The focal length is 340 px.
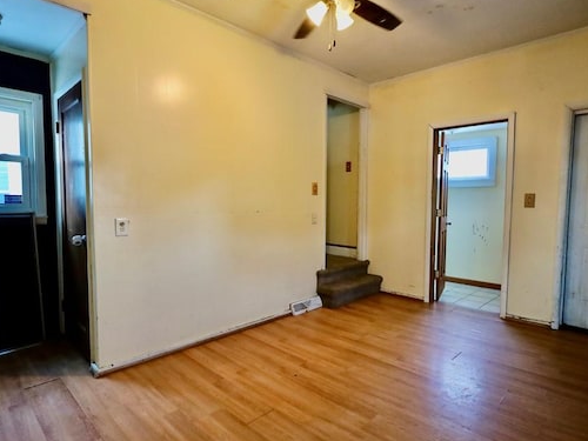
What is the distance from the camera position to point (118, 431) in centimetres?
188

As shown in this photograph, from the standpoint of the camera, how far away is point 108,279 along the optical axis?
246 centimetres

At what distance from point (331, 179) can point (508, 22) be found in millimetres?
2796

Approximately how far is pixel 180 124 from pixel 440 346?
2.84 metres

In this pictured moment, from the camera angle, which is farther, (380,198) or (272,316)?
(380,198)

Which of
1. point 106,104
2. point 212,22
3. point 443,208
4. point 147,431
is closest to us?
point 147,431

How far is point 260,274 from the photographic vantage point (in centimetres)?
340

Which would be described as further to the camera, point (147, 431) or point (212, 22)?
point (212, 22)

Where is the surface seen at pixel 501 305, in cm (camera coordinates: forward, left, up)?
(349, -221, -90)

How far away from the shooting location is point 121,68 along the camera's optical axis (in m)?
2.46

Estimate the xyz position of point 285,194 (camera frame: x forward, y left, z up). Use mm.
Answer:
(3573, 86, 270)

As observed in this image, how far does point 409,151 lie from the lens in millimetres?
4160

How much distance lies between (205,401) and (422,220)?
310cm

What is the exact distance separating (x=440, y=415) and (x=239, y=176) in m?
2.40

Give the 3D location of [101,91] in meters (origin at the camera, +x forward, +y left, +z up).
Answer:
(2.38, 1.30, 0.88)

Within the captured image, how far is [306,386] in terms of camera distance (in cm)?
227

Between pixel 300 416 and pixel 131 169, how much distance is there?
2016 millimetres

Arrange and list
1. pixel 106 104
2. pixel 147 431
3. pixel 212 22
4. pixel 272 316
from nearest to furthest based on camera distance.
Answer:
pixel 147 431
pixel 106 104
pixel 212 22
pixel 272 316

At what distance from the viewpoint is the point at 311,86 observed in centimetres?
377

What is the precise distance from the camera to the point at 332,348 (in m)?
2.83

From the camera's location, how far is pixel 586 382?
7.26ft

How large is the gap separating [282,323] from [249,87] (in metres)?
2.31

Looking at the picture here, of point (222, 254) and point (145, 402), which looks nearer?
point (145, 402)
